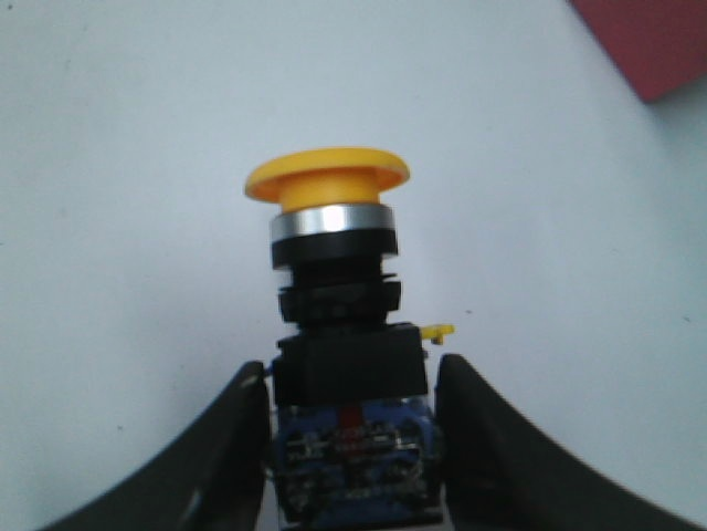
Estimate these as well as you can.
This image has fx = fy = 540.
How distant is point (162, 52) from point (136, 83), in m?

0.013m

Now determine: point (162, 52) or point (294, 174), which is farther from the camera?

point (162, 52)

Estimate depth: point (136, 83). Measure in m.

0.174m

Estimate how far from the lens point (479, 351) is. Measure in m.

0.185m

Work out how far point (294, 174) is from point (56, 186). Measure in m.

0.096m

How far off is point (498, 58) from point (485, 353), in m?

0.103m

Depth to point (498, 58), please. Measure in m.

0.193m

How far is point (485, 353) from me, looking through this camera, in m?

0.186m

